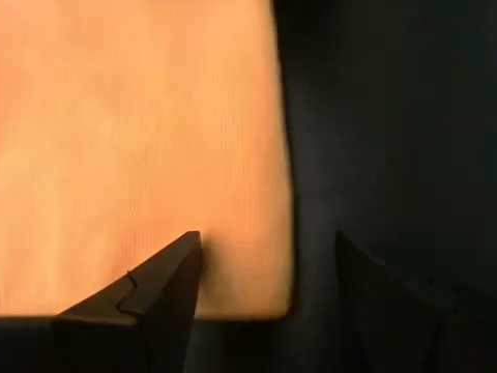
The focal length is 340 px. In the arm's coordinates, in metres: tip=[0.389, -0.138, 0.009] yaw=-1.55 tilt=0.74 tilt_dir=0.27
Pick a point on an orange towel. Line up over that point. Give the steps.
Orange towel: pixel (94, 136)
Where the gripper would land: (270, 249)
Error right in the image ≈ -0.068 m
Error up in the image ≈ 0.047 m
Image right, in the arm's axes = (cos(yaw), sin(yaw)) = (cos(-1.55), sin(-1.55)) = (0.021, -1.000)
Image up, in the arm's axes = (-sin(yaw), cos(yaw)) = (1.000, 0.021)
Move = error right × image right + error up × image up = -0.068 × (0.021, -1.000) + 0.047 × (1.000, 0.021) = (0.046, 0.069) m
Goal = tip + move = (0.389, -0.138) + (0.046, 0.069) = (0.435, -0.069) m
Distance to move = √(0.046² + 0.069²) = 0.083 m
Lined up to begin with (within 0.02 m)? 0.083 ≥ 0.02, so no
